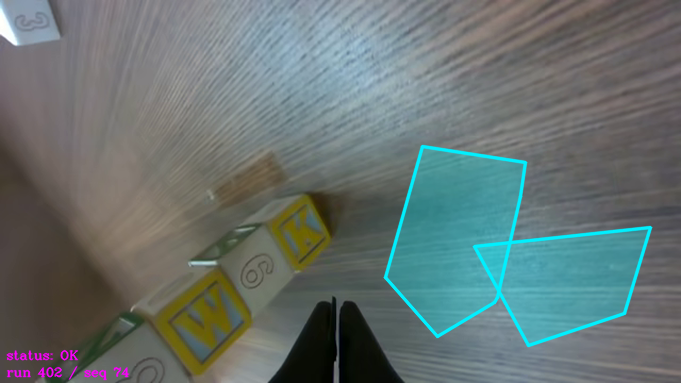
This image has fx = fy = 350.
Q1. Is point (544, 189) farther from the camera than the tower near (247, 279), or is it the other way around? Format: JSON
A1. {"answer": "tower near (247, 279)"}

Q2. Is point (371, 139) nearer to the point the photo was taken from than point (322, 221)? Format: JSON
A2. {"answer": true}

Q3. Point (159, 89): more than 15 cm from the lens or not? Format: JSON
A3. {"answer": true}

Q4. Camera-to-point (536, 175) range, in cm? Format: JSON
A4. {"answer_cm": 11}

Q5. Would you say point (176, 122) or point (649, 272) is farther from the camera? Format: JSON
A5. {"answer": "point (176, 122)"}

